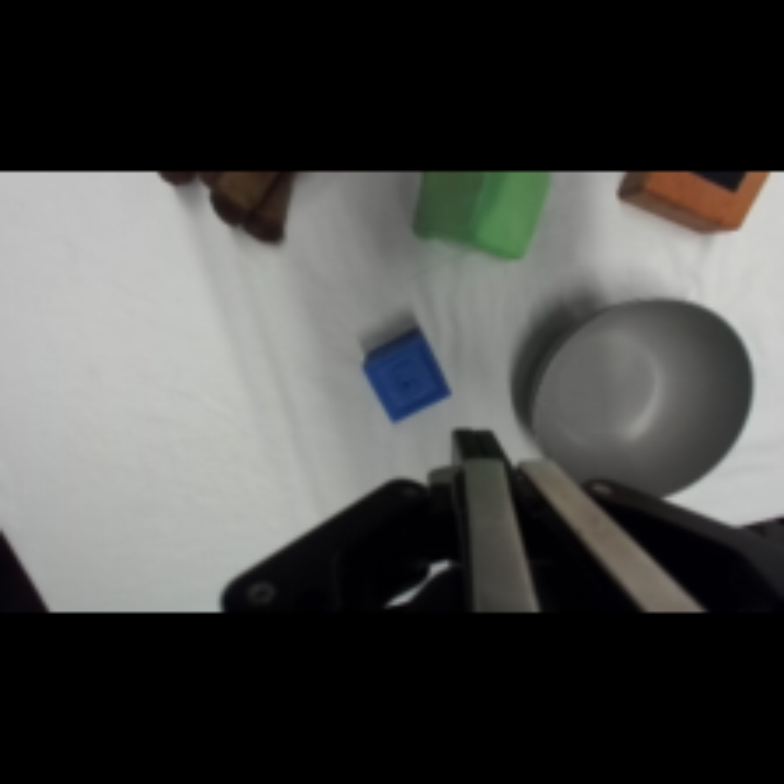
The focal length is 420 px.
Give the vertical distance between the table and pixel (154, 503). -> 0.000 meters
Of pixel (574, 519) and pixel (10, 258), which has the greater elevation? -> pixel (574, 519)
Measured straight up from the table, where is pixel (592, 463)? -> 0.022 meters
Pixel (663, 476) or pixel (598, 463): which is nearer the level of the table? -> pixel (598, 463)
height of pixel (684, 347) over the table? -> 0.022 meters
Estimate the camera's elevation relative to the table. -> 0.388 meters
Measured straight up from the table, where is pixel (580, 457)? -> 0.020 meters
